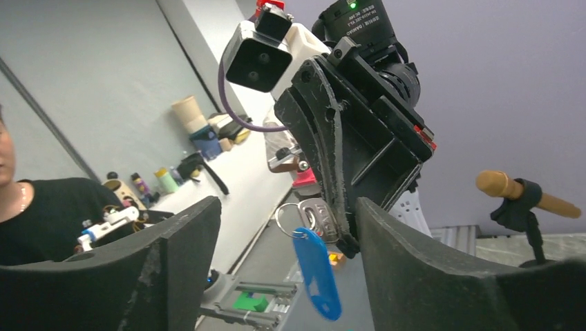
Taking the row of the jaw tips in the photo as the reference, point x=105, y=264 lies below it.
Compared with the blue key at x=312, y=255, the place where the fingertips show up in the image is higher.
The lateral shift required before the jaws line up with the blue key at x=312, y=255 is 1.2 cm right.
